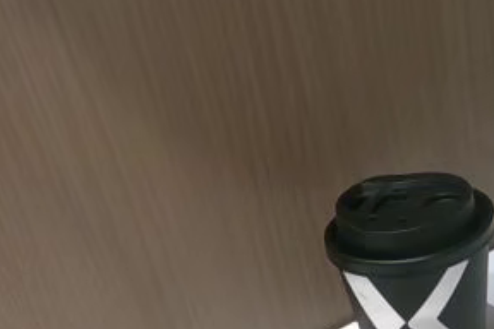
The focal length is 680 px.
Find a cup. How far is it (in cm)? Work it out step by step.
Position in the image: (407, 235)
Endpoints: (340, 272), (485, 284)
Size in pixels = √((485 − 340)² + (284 − 272)²) = 145 px
Physical size ≈ 7.6 cm
Depth = focal length × physical size / size in pixels = 680 × 7.6 / 145 = 35.6 cm
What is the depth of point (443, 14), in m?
0.426
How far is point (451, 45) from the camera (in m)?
0.437
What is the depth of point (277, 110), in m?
0.397
